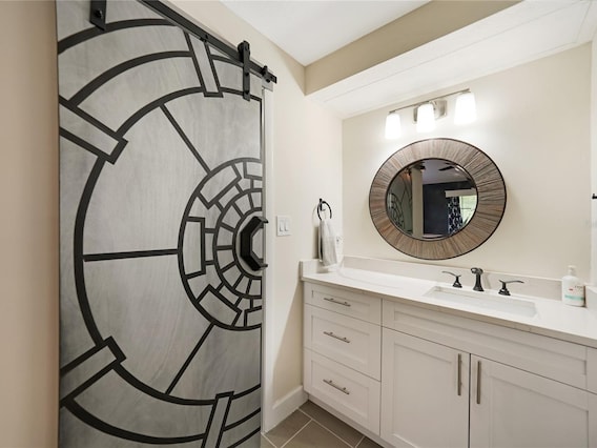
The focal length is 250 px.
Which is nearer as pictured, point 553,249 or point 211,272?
point 211,272

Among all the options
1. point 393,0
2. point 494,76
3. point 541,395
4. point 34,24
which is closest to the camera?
point 34,24

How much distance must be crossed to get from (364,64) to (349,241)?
4.17ft

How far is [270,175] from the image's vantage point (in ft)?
5.00

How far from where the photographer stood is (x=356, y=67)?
1579mm

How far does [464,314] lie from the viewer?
1146mm

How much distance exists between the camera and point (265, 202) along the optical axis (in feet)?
4.90

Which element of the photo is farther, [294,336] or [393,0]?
[294,336]

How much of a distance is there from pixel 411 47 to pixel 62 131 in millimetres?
1609

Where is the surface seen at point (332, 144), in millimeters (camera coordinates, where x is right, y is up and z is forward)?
(273, 656, 2106)

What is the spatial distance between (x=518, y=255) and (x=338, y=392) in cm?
133

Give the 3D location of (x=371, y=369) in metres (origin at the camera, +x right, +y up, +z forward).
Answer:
(0.40, -0.82, 1.44)

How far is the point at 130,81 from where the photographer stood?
90 cm

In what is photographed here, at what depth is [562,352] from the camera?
0.97 meters

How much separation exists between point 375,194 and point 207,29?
150cm

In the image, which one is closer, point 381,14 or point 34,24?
point 34,24

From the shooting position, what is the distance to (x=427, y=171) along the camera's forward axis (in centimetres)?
181

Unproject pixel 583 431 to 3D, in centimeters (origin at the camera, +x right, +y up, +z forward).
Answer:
(101, -74, 95)

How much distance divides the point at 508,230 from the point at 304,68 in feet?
5.53

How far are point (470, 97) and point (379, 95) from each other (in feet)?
1.79

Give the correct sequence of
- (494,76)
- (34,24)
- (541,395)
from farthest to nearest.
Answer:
(494,76) > (541,395) > (34,24)

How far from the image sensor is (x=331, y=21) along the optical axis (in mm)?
1450

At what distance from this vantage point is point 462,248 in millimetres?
1666
